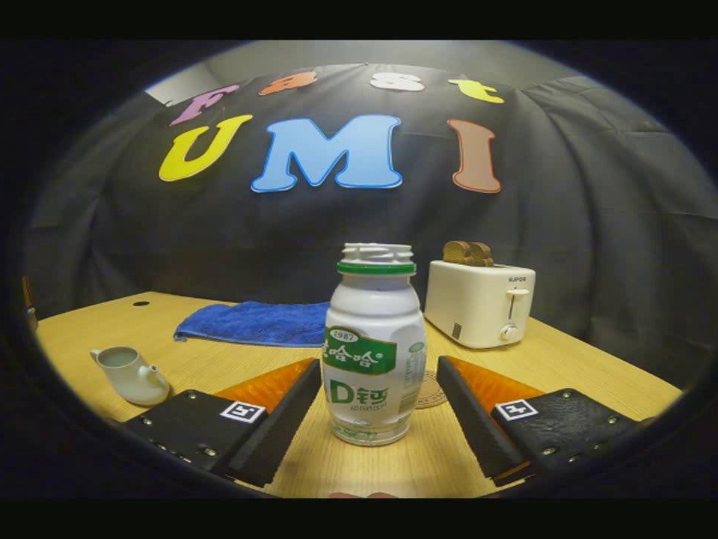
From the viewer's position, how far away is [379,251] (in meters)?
0.120

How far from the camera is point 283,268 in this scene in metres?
0.531

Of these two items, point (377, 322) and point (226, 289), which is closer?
point (377, 322)

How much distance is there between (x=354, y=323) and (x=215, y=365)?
241 millimetres

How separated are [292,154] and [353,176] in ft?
0.579

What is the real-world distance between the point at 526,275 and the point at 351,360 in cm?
33.1

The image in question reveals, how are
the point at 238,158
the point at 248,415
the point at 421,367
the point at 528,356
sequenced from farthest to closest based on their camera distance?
the point at 238,158
the point at 528,356
the point at 421,367
the point at 248,415

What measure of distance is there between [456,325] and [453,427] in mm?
221

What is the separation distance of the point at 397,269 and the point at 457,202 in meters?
0.484

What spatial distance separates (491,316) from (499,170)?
0.486 metres

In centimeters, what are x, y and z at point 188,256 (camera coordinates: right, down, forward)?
(-49.9, -5.8, 51.3)

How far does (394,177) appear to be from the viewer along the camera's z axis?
0.493 meters

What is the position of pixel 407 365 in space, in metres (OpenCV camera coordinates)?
(0.028, 0.062, 0.117)

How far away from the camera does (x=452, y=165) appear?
47.9cm

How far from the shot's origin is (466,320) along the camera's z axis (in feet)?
1.041

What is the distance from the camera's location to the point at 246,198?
1.657 ft

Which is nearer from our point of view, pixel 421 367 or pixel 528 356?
pixel 421 367

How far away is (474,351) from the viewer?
0.979 ft

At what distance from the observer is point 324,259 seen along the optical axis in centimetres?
52.9

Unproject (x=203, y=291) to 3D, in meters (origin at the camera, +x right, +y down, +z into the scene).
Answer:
(-0.453, 0.061, 0.536)

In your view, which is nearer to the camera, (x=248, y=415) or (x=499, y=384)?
(x=248, y=415)

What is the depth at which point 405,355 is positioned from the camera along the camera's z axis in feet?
0.381

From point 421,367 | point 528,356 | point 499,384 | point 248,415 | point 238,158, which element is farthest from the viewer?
point 238,158
